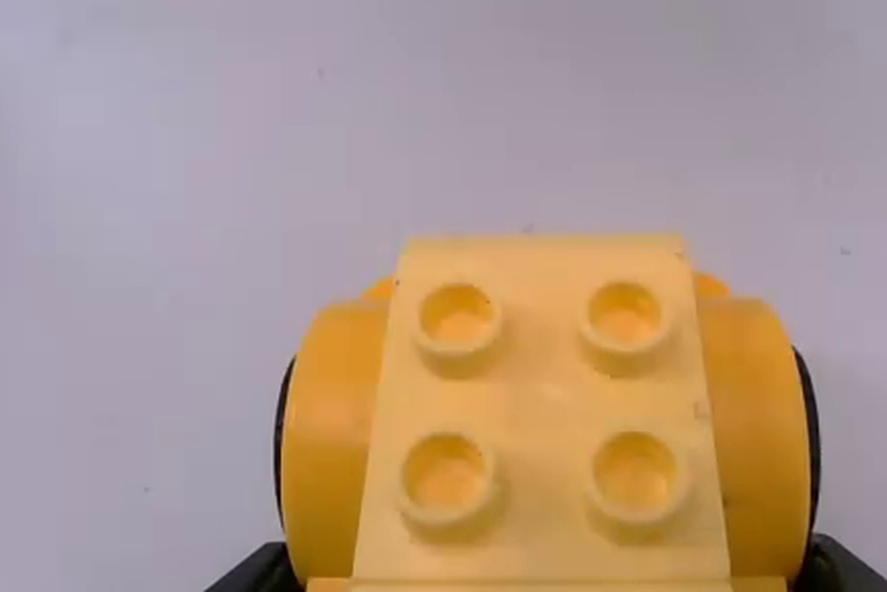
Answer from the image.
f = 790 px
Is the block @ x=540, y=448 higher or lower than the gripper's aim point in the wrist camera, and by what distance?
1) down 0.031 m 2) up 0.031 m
2

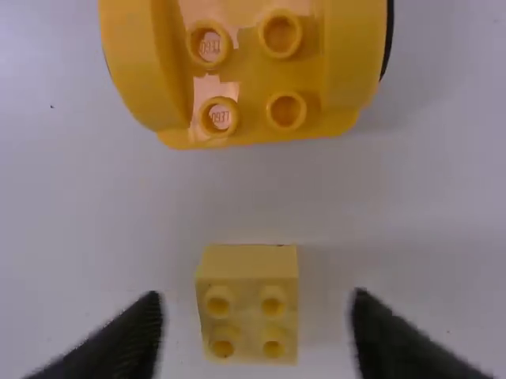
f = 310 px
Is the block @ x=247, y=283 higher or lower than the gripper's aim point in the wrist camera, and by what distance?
Up 0.010 m.

